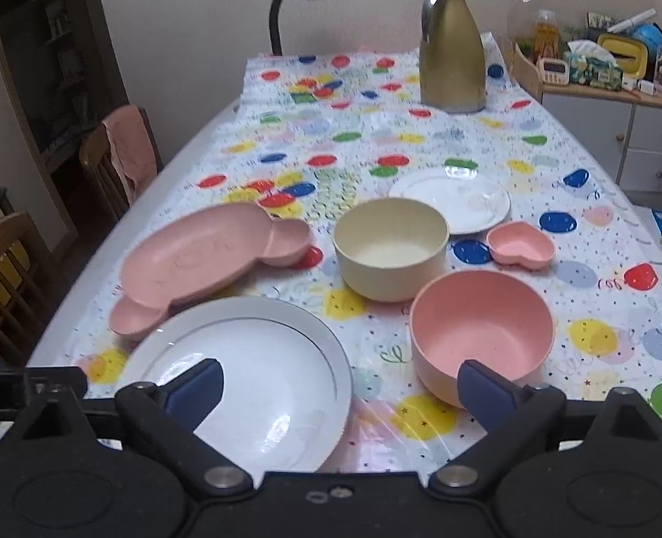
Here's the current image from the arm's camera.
depth at the spot at (x=64, y=200) (centimetres):
253.9
d(the large white plate near (x=256, y=377), the spot at (x=660, y=237)) (centimetres):
105.2
closer to viewer the balloon-print tablecloth near (x=404, y=144) vs the spot at (x=155, y=20):
balloon-print tablecloth near (x=404, y=144)
depth order the spot at (x=546, y=400) vs the spot at (x=260, y=69) - farther:
spot at (x=260, y=69)
